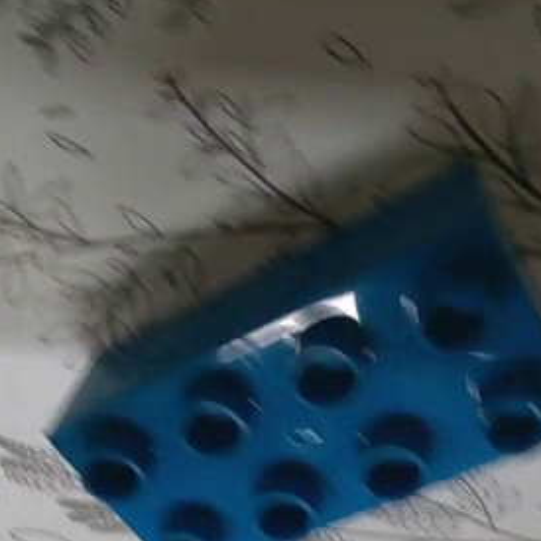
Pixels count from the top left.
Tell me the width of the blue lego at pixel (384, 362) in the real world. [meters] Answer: around 0.034 m
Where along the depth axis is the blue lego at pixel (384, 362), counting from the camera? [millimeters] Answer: around 90 mm
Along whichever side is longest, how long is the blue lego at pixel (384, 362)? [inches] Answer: around 2.3 in
